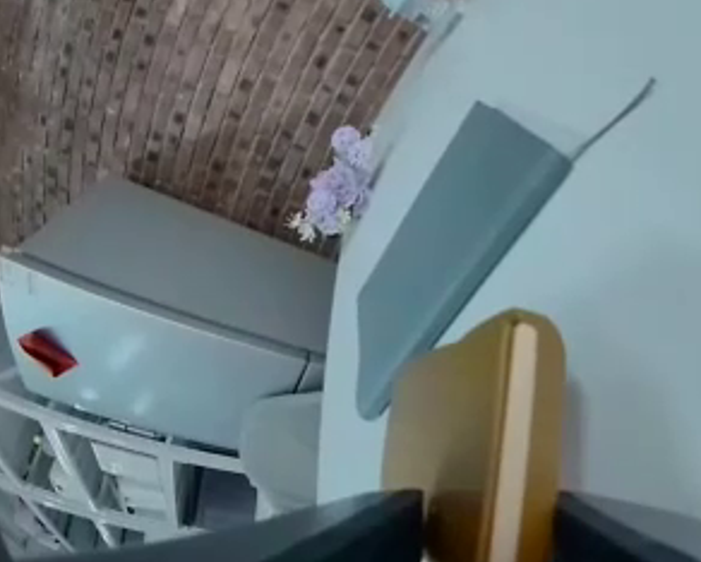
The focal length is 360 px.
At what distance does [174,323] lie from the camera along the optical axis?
3.079 feet

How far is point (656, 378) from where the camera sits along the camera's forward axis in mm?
81

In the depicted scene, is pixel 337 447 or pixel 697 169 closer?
pixel 697 169

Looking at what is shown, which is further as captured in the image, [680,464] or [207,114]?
[207,114]

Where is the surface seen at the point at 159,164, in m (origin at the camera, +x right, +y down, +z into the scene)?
(-0.718, -0.421, 1.357)

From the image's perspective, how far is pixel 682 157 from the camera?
0.308 ft

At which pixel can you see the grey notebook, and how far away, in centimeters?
(452, 231), 22.6 centimeters

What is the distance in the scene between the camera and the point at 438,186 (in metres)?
0.282

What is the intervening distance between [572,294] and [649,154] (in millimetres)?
69

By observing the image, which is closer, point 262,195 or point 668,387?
point 668,387

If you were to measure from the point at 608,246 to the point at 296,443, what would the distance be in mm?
1099

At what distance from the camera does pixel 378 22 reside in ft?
3.423

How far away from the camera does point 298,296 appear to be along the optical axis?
4.006 ft

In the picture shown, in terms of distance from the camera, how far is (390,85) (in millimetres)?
1154

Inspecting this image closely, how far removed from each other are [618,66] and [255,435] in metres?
1.173

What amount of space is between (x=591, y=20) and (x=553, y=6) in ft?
0.321

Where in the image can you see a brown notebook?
[471,409]

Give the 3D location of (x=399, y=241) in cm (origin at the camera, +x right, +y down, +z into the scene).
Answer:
(4.2, -3.5, 32.2)

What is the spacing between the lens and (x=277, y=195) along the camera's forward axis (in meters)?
1.414
